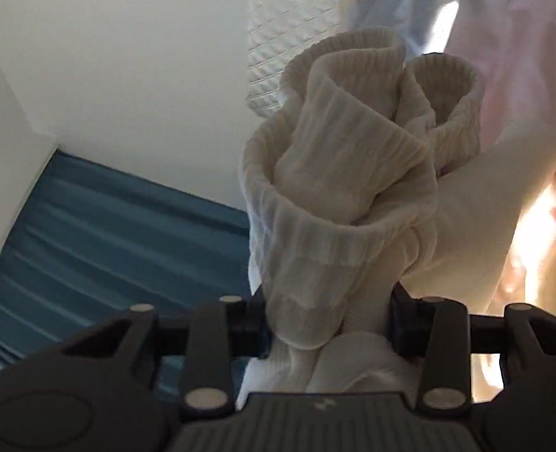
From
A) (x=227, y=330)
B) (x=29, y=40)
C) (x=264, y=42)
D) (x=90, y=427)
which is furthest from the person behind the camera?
(x=29, y=40)

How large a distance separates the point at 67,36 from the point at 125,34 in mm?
345

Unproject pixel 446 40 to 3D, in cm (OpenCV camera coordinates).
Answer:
(18.5, -20.5, 38.9)

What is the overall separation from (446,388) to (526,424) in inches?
0.63

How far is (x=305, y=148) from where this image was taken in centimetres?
10.6

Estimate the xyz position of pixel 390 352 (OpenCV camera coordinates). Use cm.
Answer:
(2.6, 3.0, 9.1)

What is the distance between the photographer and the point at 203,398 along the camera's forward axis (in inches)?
2.43

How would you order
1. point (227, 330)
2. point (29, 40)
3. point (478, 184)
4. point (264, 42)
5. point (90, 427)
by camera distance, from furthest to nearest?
1. point (29, 40)
2. point (264, 42)
3. point (478, 184)
4. point (227, 330)
5. point (90, 427)

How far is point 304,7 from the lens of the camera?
88.2cm

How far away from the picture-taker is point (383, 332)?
9.8cm

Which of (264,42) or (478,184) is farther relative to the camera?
(264,42)

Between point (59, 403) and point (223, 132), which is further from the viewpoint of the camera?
point (223, 132)

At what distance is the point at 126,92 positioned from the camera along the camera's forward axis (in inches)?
61.76

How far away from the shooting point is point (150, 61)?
1.36 meters

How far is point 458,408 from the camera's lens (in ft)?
0.19

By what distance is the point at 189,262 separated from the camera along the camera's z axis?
2.14 metres

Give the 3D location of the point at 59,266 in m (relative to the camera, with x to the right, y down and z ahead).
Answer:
(-1.242, 0.254, 2.068)

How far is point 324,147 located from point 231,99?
138.0 cm

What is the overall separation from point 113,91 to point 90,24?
36.1 cm

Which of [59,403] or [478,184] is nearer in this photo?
[59,403]

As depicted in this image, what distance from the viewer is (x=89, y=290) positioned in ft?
6.67

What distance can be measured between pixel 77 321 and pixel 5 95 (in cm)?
133.1
